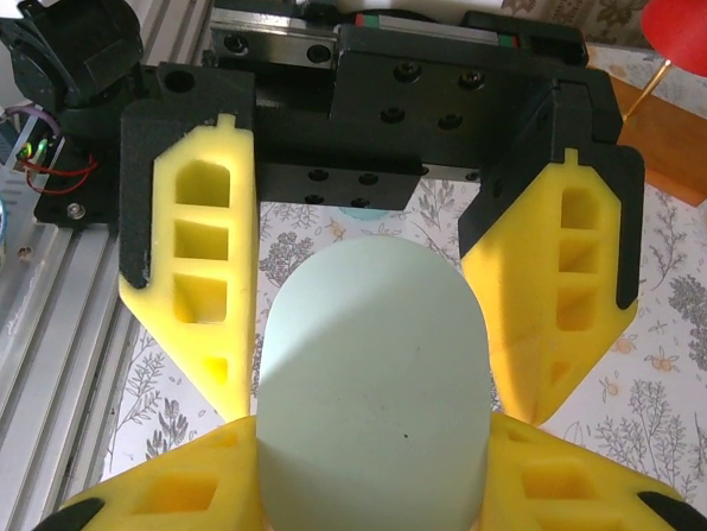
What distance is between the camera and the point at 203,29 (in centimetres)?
54.0

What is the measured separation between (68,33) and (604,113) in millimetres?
353

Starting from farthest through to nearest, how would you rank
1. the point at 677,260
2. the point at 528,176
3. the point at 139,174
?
the point at 677,260 → the point at 528,176 → the point at 139,174

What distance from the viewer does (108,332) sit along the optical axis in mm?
358

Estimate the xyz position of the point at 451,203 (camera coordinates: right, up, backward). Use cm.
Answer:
(9.5, 6.0, -44.7)

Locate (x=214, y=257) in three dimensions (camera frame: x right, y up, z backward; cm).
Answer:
(-3.2, 0.2, -10.6)

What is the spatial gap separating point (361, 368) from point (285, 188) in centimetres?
8.2

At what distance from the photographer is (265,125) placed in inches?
4.84

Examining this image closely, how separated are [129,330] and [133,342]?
11 mm

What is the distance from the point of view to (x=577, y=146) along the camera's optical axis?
0.358 ft

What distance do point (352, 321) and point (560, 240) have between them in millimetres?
60

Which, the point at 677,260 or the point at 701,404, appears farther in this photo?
the point at 677,260

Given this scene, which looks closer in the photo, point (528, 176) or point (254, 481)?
point (254, 481)

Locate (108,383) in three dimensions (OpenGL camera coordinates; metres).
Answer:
(-0.179, -0.086, -0.340)

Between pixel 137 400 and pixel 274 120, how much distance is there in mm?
286

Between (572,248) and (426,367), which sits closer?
(426,367)

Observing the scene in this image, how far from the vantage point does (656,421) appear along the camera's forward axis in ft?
1.18

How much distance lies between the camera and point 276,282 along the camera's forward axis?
391 mm

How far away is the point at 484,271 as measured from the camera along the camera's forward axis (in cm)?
14.2

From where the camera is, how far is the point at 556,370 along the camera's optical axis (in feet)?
0.35

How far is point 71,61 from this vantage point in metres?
0.33

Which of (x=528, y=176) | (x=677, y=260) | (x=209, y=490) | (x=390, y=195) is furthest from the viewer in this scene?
(x=677, y=260)
